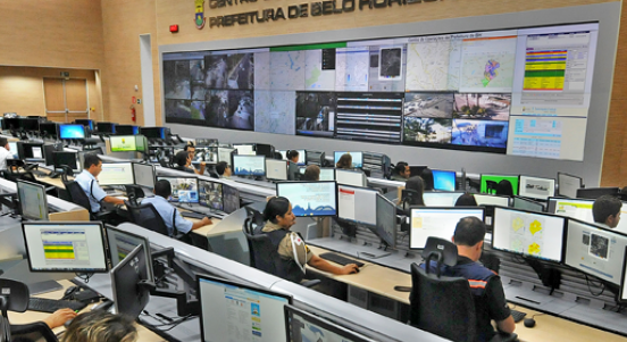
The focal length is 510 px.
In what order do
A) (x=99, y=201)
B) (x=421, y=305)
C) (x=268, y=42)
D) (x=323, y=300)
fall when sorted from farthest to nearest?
(x=268, y=42) > (x=99, y=201) > (x=421, y=305) > (x=323, y=300)

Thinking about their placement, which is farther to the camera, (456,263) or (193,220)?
(193,220)

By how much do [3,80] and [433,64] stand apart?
16.5m

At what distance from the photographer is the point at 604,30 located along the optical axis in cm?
734

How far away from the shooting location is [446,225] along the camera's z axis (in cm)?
394

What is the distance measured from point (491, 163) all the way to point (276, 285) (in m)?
7.30

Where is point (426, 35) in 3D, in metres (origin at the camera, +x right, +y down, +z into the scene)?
(2.06, -2.45, 9.39)

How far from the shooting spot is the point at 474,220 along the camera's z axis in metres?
3.10

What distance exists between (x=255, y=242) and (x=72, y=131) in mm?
10616

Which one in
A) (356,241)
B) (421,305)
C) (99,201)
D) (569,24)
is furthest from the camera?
(569,24)

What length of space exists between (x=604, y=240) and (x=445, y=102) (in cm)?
633

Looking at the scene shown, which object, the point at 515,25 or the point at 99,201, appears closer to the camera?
the point at 99,201

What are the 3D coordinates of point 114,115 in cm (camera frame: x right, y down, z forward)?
(-776, -216, 2019)

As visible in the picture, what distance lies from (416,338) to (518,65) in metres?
7.51

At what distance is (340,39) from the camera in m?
10.8

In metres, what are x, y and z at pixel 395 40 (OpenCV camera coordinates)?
(1.58, -2.50, 9.91)

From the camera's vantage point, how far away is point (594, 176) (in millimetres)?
7686

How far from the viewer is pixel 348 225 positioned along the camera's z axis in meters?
4.89

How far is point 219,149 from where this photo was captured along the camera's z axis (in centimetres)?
966

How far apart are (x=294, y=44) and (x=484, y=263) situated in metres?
9.03

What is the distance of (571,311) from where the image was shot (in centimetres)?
322

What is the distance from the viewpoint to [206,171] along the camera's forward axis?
339 inches

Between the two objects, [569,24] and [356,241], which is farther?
[569,24]
